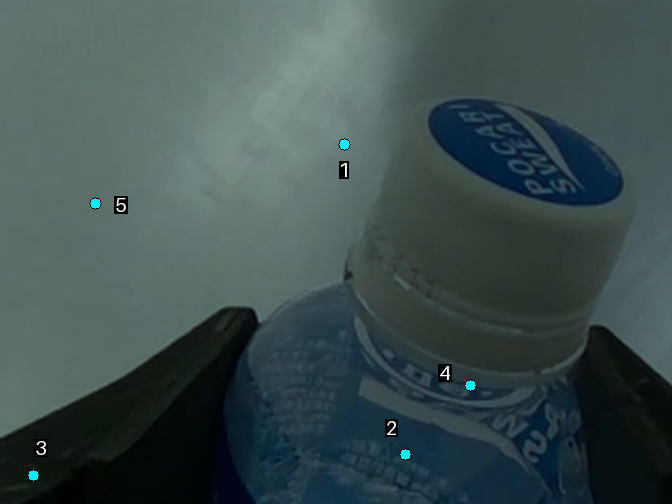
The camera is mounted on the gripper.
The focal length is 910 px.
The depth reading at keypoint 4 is 11.1 cm.
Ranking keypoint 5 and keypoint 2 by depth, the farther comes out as keypoint 5.
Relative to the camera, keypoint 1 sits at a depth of 21.7 cm.
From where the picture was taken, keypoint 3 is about 8.3 cm away.
